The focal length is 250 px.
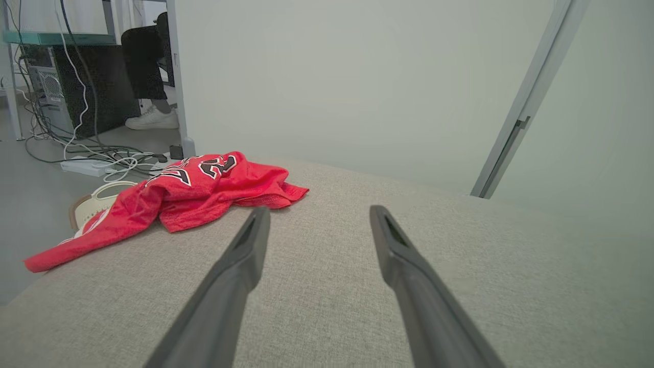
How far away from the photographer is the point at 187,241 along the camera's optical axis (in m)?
0.27

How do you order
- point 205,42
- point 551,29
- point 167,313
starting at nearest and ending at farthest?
1. point 167,313
2. point 551,29
3. point 205,42

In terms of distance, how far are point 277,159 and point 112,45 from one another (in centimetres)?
148.2

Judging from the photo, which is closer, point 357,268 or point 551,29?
point 357,268

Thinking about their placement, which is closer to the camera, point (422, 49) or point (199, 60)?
point (422, 49)

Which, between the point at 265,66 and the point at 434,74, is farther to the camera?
the point at 265,66

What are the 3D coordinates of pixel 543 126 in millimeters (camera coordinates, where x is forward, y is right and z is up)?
(658, 584, 189)

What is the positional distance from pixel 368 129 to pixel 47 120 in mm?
1518

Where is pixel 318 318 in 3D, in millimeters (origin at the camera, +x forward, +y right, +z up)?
(212, -7, -104)

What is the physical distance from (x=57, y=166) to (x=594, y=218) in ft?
6.67

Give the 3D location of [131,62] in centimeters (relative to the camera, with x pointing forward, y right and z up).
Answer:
(123.1, -99.8, 68.1)

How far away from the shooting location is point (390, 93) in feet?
2.27

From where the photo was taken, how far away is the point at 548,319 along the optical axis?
9.25 inches

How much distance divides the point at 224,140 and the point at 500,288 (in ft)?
2.79

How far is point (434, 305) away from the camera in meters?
0.06

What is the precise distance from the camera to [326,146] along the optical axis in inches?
31.34

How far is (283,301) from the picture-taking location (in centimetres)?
22.1

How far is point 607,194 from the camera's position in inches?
27.20

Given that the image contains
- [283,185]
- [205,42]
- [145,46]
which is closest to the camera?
[283,185]

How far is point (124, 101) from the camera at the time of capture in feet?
4.77

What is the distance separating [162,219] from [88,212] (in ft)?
1.87

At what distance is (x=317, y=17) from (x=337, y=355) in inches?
29.01

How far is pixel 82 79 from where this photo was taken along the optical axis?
1144mm
